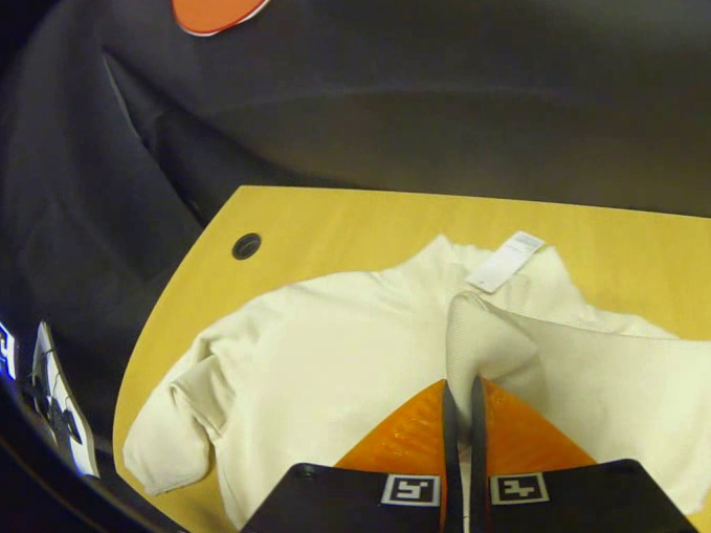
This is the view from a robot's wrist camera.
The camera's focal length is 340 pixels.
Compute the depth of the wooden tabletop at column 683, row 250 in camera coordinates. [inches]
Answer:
Around 10.2 in
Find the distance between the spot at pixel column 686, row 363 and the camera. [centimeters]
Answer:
Around 17.9 cm
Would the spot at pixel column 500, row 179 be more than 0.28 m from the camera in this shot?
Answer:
Yep
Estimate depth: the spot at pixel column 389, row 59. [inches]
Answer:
Around 12.1 in
